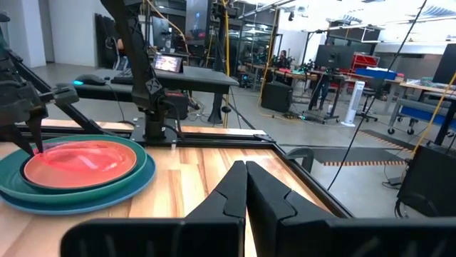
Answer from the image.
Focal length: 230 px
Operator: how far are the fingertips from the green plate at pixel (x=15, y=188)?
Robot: 42.6 cm
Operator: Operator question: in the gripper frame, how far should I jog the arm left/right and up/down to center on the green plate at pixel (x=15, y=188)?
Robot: left: 34.0 cm, then down: 15.5 cm
